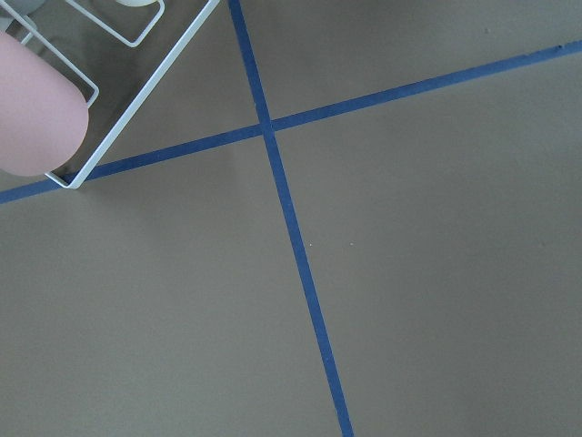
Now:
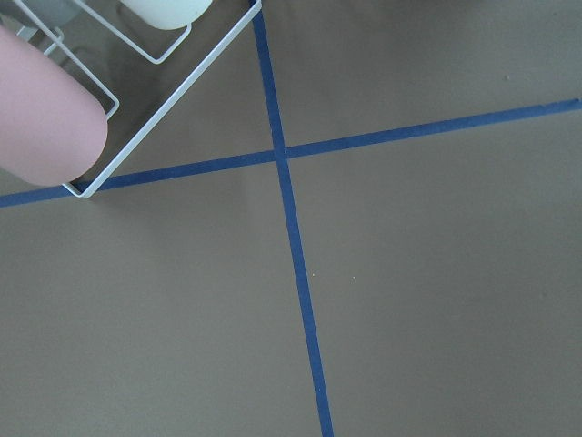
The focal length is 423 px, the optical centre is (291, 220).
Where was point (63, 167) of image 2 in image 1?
[46, 154]
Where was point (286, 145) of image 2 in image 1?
[272, 117]
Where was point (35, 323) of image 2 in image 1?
[35, 320]
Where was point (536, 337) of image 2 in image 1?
[540, 288]
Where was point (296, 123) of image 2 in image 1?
[280, 94]
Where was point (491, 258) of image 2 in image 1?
[487, 213]
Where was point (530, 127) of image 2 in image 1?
[515, 77]
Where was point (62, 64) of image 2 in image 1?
[39, 53]
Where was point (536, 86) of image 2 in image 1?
[517, 36]
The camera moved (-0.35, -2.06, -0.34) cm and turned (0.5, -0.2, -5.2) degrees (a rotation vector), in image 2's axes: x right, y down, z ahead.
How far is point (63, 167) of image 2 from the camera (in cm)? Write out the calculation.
Same point in image 1: (46, 154)
Lens distortion: small
With the camera's turn undone = (46, 154) rotated by (-0.5, 0.2, 5.2) degrees = (55, 136)
Disparity in y = 136 - 167 = -31 px
Pixels from centre = 136 - 220 = -84 px
Depth = (focal length * move down - pixels from centre * move ahead) / disparity = (423 * (-2.06) - (-84) * (-0.34)) / (-31) = (-871.38 - 28.56) / (-31) = -899.94 / (-31) = 29.0 cm
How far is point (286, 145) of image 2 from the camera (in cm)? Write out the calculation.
Same point in image 1: (272, 117)
Lens distortion: small
With the camera's turn undone = (272, 117) rotated by (-0.5, 0.2, 5.2) degrees = (283, 120)
Disparity in y = 120 - 145 = -25 px
Pixels from centre = 120 - 220 = -100 px
Depth = (focal length * move down - pixels from centre * move ahead) / disparity = (423 * (-2.06) - (-100) * (-0.34)) / (-25) = (-871.38 - 34) / (-25) = -905.38 / (-25) = 36.2 cm
